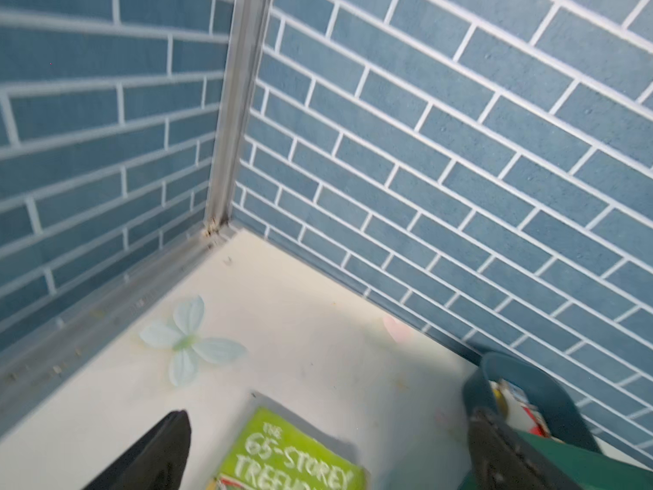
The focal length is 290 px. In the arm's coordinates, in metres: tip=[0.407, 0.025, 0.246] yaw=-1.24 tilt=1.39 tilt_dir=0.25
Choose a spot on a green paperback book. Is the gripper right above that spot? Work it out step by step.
Green paperback book: at (275, 458)
Spot straight below the gripper: below the picture
Error right in the picture ≈ 0.039 m
Error up in the picture ≈ 0.056 m
Picture right, in the arm's axes = (cos(yaw), sin(yaw)) = (cos(-1.24), sin(-1.24)) = (0.325, -0.946)
Picture up, in the arm's axes = (-sin(yaw), cos(yaw)) = (0.946, 0.325)
Move = error right × picture right + error up × picture up = 0.039 × (0.325, -0.946) + 0.056 × (0.946, 0.325) = (0.066, -0.019) m
New position = tip + move = (0.407, 0.025) + (0.066, -0.019) = (0.473, 0.006) m
Distance to move = √(0.066² + (-0.019)²) = 0.069 m
Lined up (within 0.02 m)? 0.069 ≥ 0.02, so no
